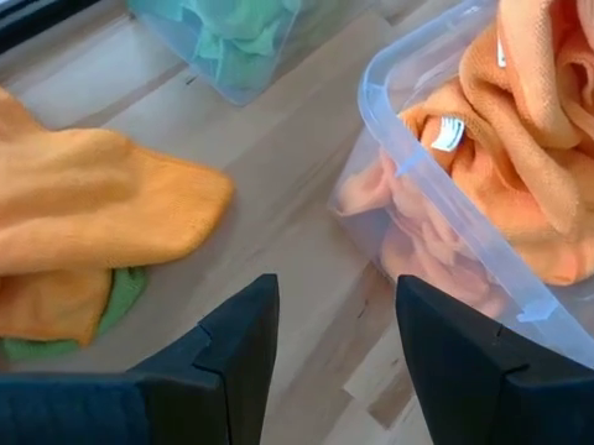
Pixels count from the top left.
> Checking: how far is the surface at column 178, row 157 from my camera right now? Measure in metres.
0.310m
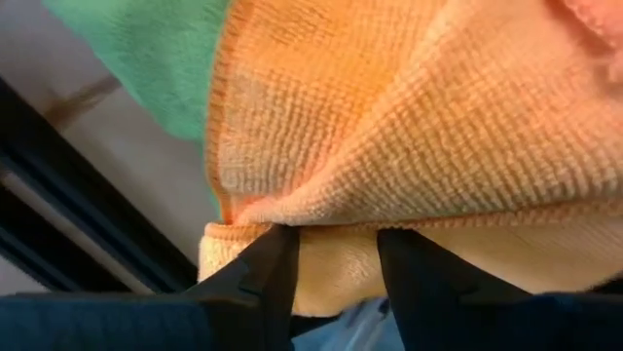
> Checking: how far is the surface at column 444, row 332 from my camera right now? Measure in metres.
0.065m
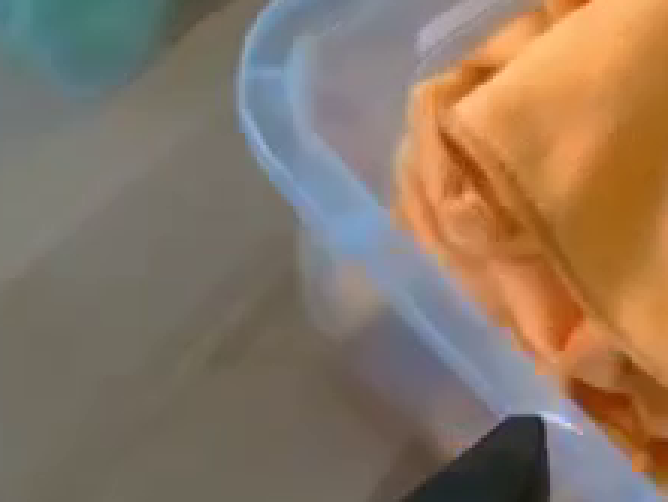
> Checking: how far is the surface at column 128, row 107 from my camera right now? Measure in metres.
0.382m
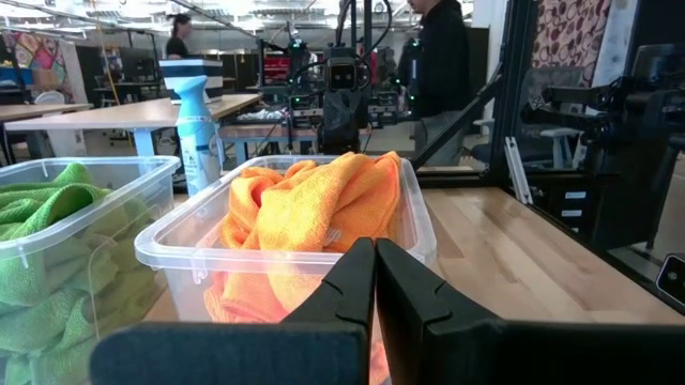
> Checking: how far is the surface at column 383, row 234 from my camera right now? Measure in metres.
0.290m
